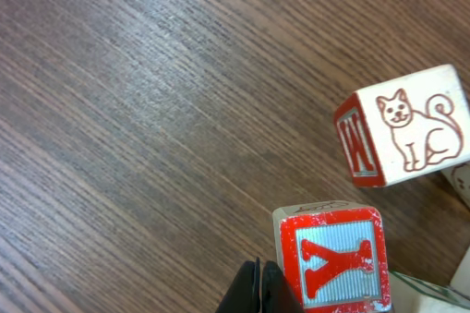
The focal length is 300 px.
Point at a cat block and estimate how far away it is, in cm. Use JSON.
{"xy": [403, 119], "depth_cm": 8.7}
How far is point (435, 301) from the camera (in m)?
0.09
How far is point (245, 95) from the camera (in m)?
0.12
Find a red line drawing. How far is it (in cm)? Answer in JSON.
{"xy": [426, 133], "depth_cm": 8.6}
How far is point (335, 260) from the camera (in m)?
0.08
